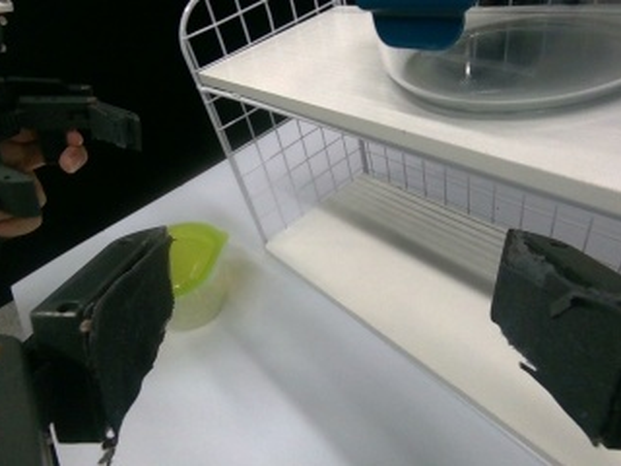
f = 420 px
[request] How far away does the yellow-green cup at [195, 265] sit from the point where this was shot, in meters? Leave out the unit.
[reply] 0.376
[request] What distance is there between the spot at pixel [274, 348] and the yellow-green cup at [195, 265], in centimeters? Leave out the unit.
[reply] 10.3
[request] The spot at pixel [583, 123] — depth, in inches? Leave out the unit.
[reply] 6.4
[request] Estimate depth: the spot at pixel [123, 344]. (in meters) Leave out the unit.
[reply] 0.070
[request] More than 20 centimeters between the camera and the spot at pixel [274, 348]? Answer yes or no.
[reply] yes
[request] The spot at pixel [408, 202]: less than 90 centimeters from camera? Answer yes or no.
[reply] yes
